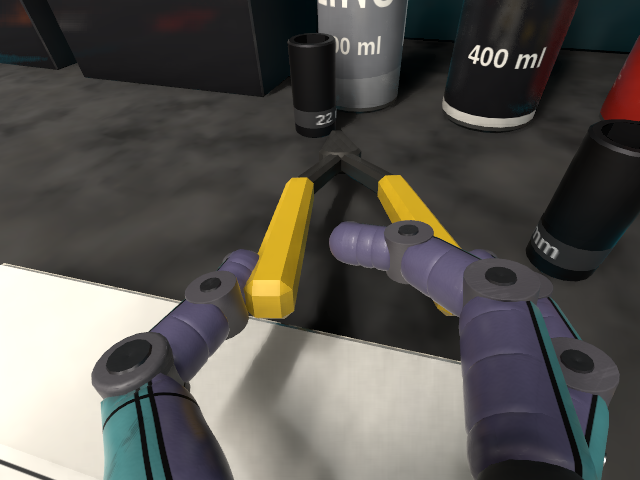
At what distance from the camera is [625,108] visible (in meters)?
0.230

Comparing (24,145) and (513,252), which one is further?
(24,145)

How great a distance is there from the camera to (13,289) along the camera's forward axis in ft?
0.441

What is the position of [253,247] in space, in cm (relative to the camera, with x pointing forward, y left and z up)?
(17.5, 3.4, -0.4)

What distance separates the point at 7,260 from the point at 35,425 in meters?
0.118

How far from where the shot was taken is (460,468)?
0.086 meters

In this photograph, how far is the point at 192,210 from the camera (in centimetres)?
19.9

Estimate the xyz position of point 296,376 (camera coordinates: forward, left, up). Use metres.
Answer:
(0.105, 0.007, -0.041)

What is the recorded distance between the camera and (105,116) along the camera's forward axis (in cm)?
30.0

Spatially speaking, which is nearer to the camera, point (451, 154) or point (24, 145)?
point (451, 154)

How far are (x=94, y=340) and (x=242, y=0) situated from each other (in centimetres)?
26.6

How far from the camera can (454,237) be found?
0.572 ft

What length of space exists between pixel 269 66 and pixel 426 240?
0.296m

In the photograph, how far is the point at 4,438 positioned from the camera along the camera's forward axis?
95mm

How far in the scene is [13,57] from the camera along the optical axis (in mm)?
412

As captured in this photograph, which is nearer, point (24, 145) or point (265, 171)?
point (265, 171)

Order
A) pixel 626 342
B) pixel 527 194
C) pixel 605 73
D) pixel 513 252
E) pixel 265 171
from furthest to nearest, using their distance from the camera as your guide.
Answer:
pixel 605 73, pixel 265 171, pixel 527 194, pixel 513 252, pixel 626 342

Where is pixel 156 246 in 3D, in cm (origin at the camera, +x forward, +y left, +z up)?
(17.8, 8.4, -0.3)

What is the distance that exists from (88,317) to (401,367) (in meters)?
0.110

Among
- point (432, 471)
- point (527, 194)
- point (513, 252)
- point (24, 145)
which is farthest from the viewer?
point (24, 145)

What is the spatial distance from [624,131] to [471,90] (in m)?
0.128

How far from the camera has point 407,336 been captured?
0.444 feet
